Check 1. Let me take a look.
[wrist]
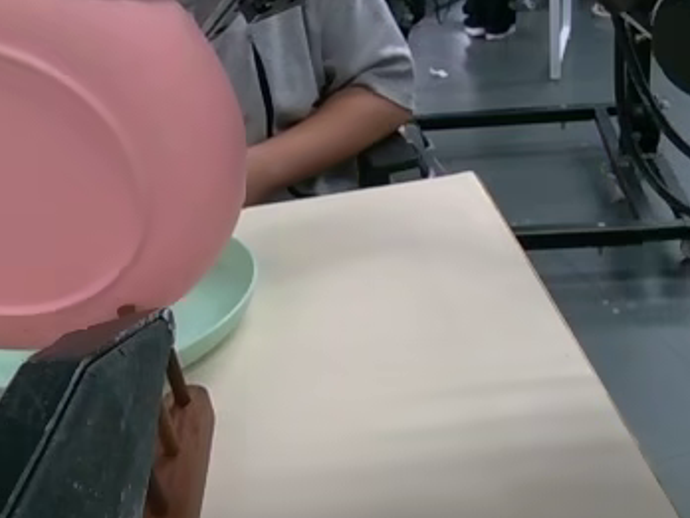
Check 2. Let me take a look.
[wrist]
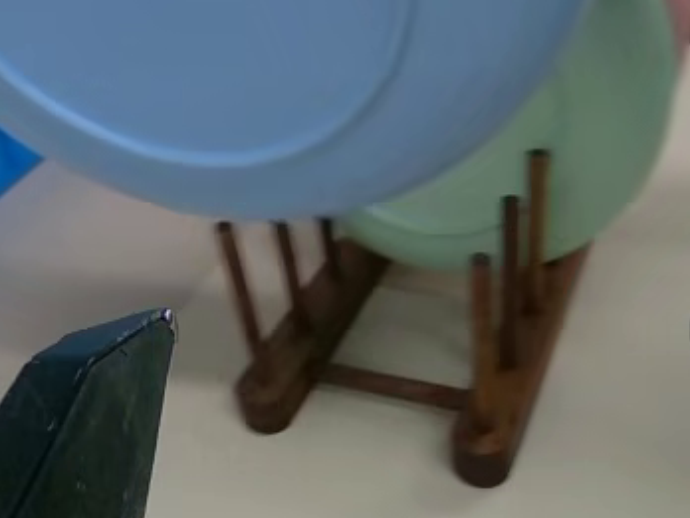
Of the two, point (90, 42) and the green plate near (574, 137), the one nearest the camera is point (90, 42).
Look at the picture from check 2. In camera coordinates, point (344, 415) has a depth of 33.1 centimeters.
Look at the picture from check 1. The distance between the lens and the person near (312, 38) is 97.2 centimeters.
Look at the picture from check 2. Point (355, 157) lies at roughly 19.2 centimeters from the camera.
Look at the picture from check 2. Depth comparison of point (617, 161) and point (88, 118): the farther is point (617, 161).
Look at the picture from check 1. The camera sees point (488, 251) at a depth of 53.7 centimeters.
